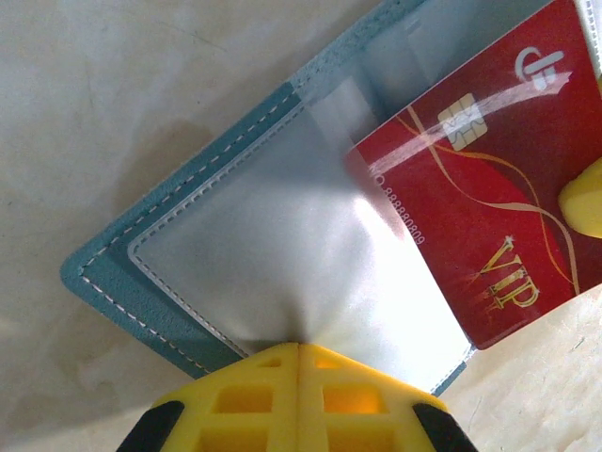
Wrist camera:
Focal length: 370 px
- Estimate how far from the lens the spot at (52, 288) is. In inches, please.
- 2.9 inches
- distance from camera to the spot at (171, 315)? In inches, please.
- 3.2 inches
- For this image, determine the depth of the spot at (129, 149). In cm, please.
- 7.3 centimetres
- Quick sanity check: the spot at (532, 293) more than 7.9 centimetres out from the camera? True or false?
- True
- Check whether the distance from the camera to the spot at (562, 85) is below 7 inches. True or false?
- True
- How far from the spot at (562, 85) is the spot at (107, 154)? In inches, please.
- 3.8 inches
